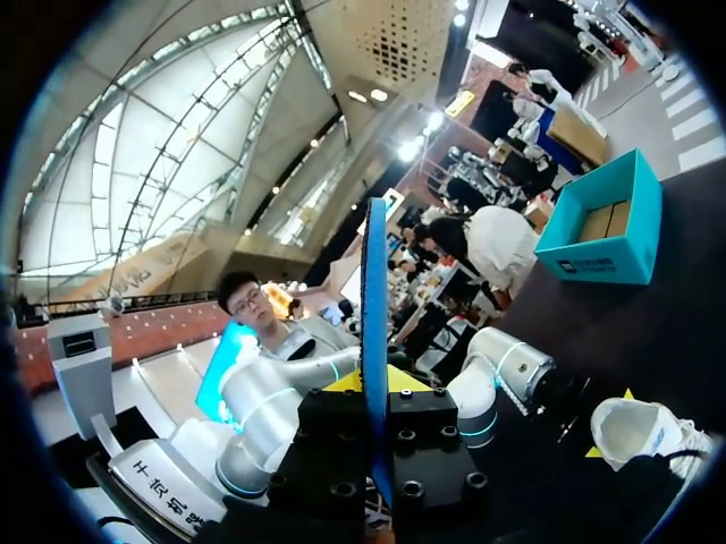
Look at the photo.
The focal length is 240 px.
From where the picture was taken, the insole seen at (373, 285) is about 9 centimeters away.
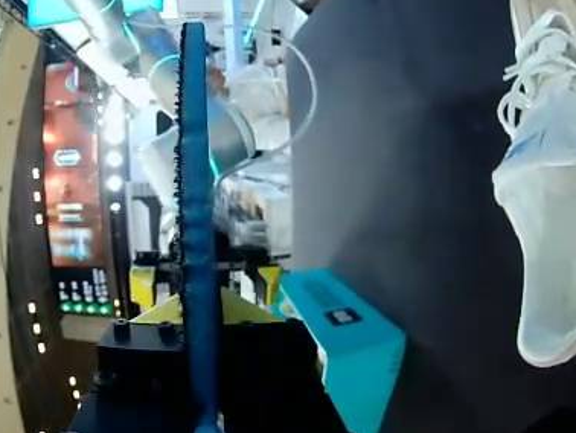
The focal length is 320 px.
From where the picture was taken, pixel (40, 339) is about 493 centimeters away.
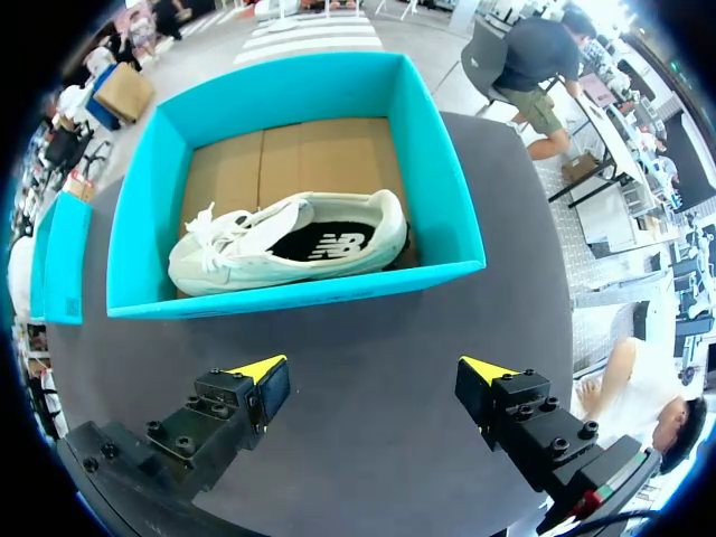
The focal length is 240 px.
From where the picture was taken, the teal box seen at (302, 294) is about 15 centimeters away.
